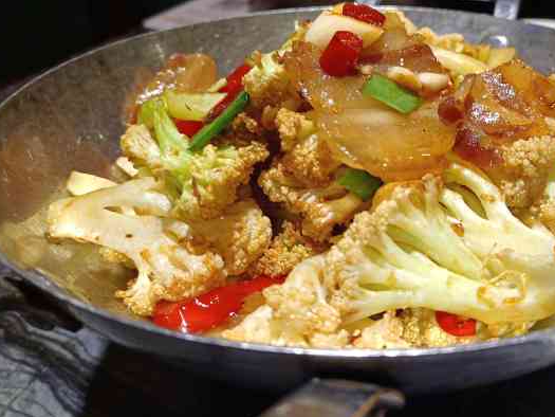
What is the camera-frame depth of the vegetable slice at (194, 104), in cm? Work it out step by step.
Opposite edges: (163, 96), (224, 98)
Real size parallel to the image plane: about 2.7 cm
Size in pixels = sqrt((224 - 163)^2 + (98 - 96)^2) = 61 px
Focal length: about 560 px
Depth = focal length * real size / size in pixels = 560 * 2.7 / 61 = 24.8 cm
